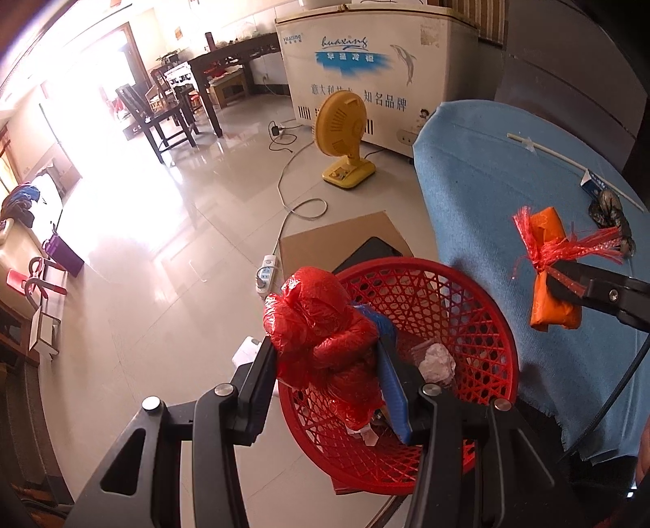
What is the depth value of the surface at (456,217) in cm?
22.9 cm
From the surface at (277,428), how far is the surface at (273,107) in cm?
253.2 cm
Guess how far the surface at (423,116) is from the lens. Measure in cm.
90.8 cm
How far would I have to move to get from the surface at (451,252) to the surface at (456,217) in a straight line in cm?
3.9 cm
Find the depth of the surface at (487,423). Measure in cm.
5.7 cm
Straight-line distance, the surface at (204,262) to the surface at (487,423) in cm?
115.7 cm
